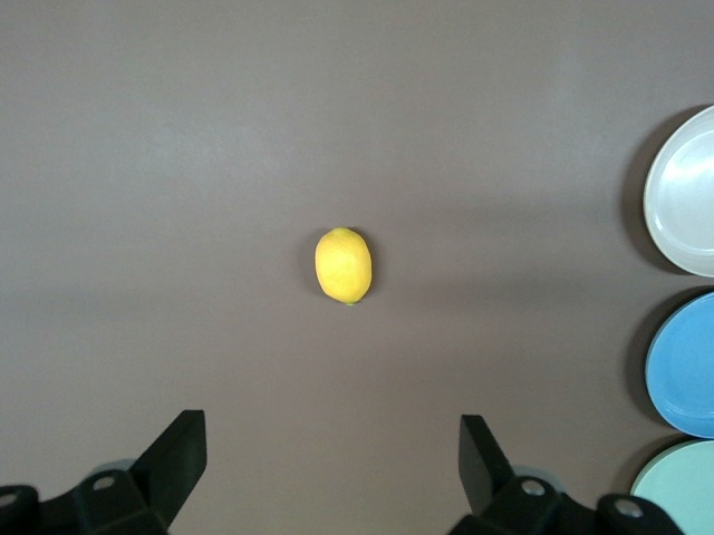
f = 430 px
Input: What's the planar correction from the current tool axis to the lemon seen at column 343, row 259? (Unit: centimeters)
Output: Left 0.9 centimeters, then up 5.0 centimeters.
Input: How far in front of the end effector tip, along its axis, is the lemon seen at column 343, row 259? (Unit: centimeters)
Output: 30.2 centimeters.
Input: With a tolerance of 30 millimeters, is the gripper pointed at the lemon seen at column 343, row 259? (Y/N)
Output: N.
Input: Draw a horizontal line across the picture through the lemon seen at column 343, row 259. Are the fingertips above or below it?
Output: Below.
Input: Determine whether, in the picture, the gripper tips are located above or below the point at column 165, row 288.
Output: Below.
